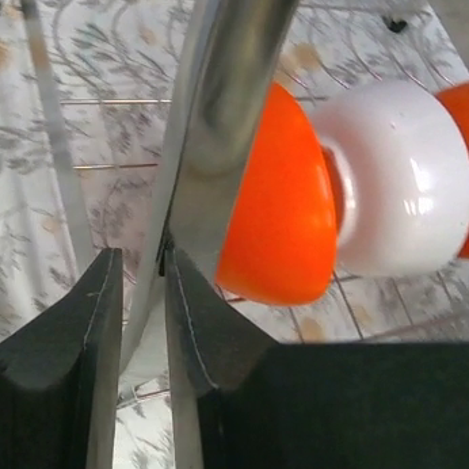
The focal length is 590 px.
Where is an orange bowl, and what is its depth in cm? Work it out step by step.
Pixel: (277, 258)
Endpoints: (265, 302), (314, 130)
Span in the image = sqrt((314 - 265)^2 + (302 - 130)^2) = 179 px
Real span: about 8.1 cm
Distance = focal length * real span / span in the image = 590 * 8.1 / 179 = 26.7 cm
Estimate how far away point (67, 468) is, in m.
0.063
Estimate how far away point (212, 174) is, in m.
0.141
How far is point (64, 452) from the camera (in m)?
0.062
